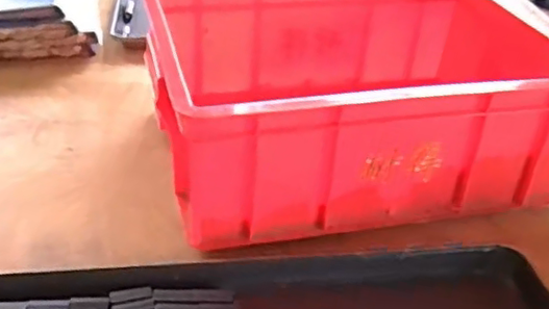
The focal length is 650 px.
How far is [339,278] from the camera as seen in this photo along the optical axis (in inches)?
21.49

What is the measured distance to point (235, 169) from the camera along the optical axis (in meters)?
0.537

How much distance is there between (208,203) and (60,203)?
17.4 centimetres

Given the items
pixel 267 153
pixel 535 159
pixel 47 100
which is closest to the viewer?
pixel 267 153

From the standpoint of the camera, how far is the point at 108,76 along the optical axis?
0.857 m

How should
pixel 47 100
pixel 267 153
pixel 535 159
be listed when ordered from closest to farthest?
pixel 267 153
pixel 535 159
pixel 47 100

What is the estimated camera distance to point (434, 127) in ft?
1.887

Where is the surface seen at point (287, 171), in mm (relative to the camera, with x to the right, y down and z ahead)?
(11, 15, 553)

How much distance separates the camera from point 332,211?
0.593 meters

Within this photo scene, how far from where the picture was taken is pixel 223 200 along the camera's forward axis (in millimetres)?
556

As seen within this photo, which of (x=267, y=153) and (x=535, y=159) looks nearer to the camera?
(x=267, y=153)

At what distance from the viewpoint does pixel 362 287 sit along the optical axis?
540 mm

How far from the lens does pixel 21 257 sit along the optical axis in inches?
22.84

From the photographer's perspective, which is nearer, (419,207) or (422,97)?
(422,97)

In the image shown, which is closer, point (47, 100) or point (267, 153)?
point (267, 153)

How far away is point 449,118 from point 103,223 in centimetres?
33.2

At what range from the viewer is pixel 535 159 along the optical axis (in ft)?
2.031

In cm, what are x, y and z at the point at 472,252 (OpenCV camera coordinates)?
(17.6, 8.7, 57.6)

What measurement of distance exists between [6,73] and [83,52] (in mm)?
103

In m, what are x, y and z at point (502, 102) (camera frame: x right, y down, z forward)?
(0.198, -0.044, 0.569)

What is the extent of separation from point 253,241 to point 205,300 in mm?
85

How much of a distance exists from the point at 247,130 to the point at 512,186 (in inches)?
11.11

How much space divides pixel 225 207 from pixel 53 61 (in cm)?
44.4
